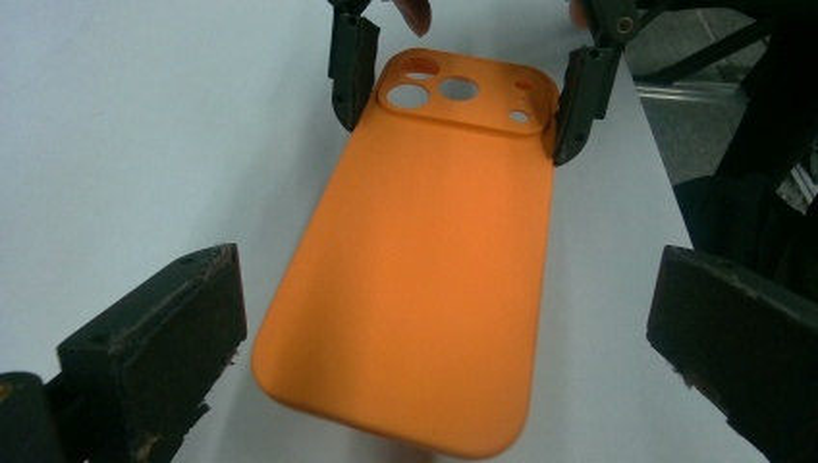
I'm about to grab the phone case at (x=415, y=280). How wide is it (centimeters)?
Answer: about 7.2 cm
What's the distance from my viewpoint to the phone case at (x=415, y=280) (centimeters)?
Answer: about 12.0 cm
